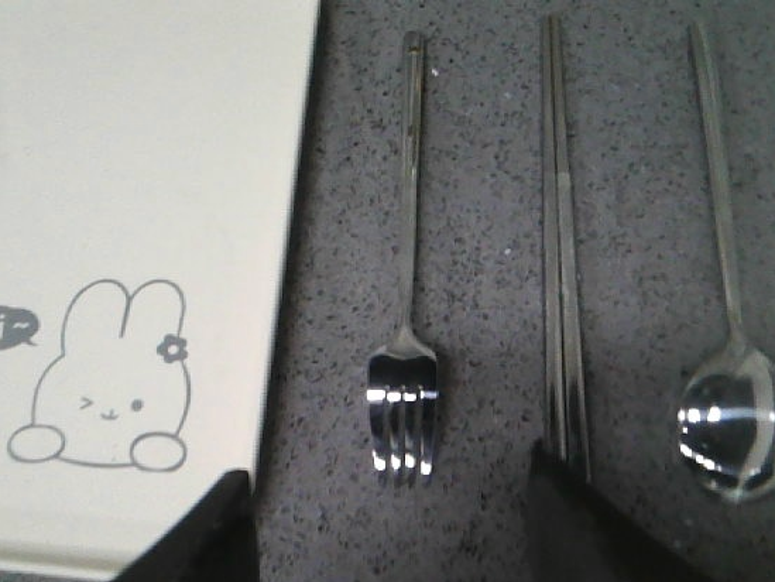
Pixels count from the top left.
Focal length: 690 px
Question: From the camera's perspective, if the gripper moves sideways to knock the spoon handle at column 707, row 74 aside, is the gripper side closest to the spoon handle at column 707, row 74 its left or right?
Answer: right

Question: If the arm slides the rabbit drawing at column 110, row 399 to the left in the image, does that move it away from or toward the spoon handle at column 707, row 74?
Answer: away from

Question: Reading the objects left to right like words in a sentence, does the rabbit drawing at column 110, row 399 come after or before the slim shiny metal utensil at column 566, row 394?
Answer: before

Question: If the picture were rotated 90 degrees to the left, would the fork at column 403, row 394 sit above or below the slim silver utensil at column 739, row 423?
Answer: below

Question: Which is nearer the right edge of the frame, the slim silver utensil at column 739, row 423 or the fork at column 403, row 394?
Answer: the slim silver utensil

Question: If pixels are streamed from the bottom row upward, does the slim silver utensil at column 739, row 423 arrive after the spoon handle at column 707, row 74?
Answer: no

